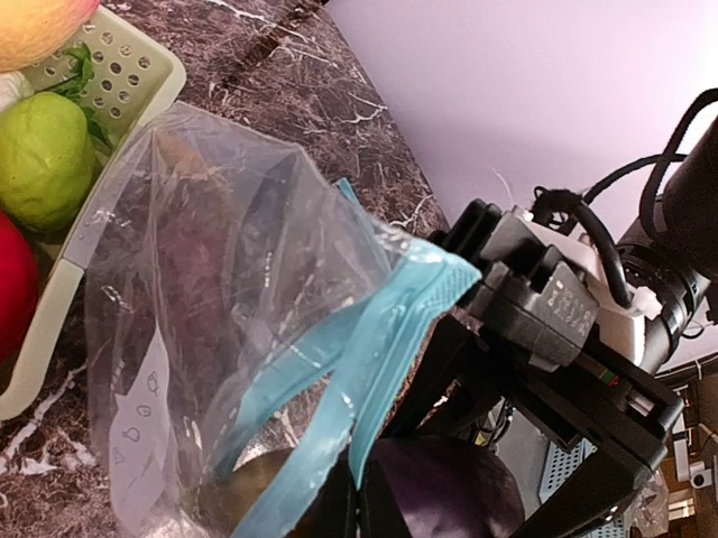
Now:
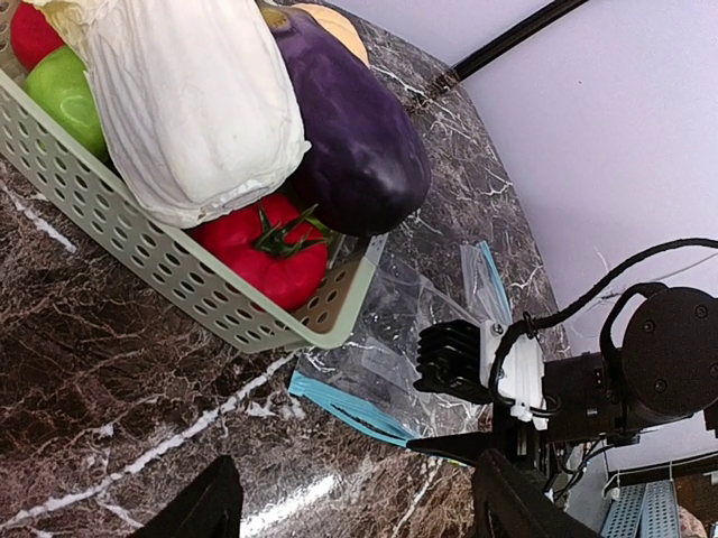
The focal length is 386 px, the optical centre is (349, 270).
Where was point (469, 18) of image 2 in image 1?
out of view
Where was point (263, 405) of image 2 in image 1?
[39, 459]
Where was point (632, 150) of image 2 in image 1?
[526, 58]
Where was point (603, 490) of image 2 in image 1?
[537, 429]
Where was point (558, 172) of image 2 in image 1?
[441, 89]
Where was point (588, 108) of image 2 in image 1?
[471, 15]
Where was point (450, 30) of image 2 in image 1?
out of view
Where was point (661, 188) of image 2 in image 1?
[563, 97]
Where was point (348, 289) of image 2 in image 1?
[35, 321]
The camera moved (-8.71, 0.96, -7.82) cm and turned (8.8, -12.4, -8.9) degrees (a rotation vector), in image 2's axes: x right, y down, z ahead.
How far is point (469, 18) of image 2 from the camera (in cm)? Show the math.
In image 1: out of view, so can't triangulate
Estimated depth: about 64.2 cm
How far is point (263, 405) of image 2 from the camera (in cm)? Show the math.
In image 1: (39, 459)
Lens distortion: too large to triangulate
Estimated depth: about 23.1 cm
